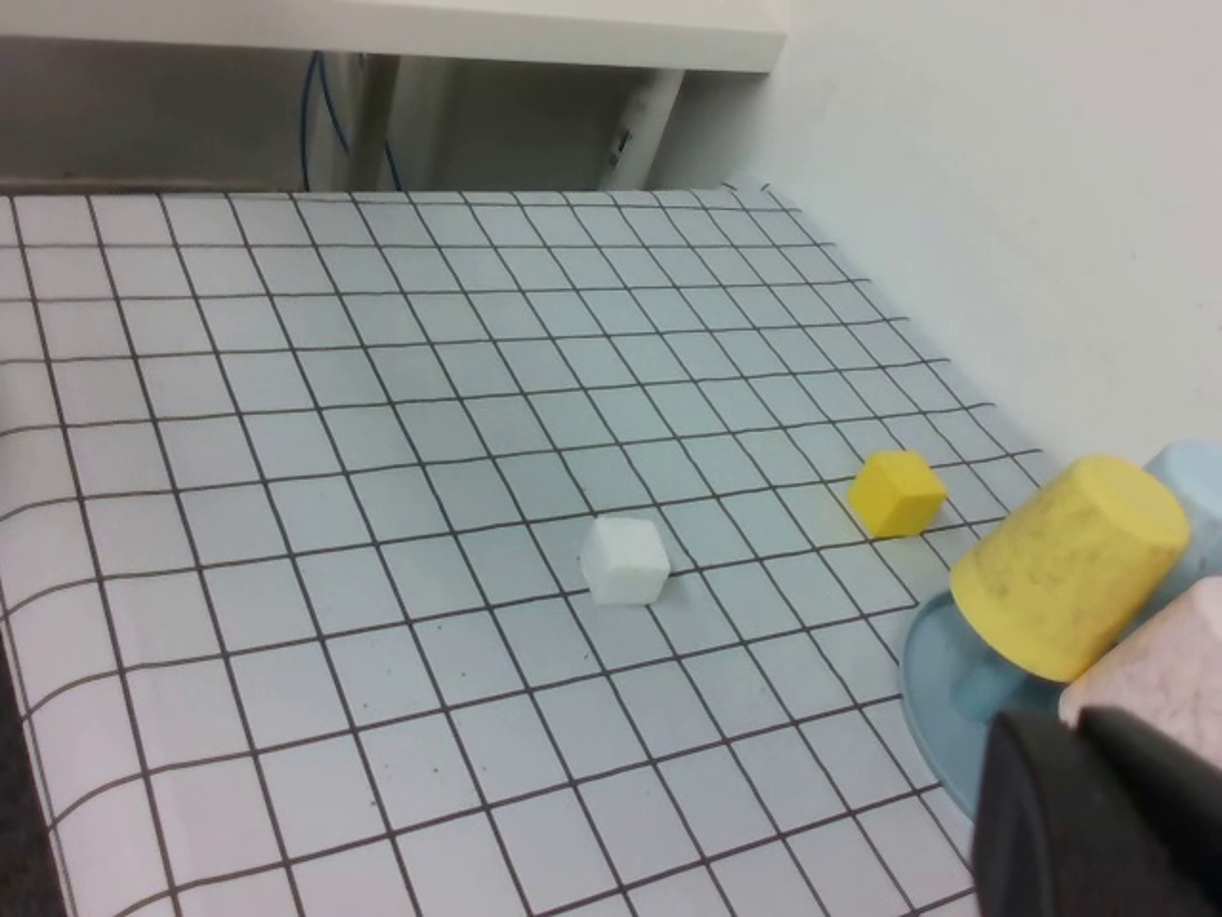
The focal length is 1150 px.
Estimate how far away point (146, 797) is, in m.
0.41
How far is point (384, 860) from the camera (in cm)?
43.0
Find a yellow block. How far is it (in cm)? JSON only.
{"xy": [898, 495], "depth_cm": 62.2}
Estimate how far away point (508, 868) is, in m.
0.44
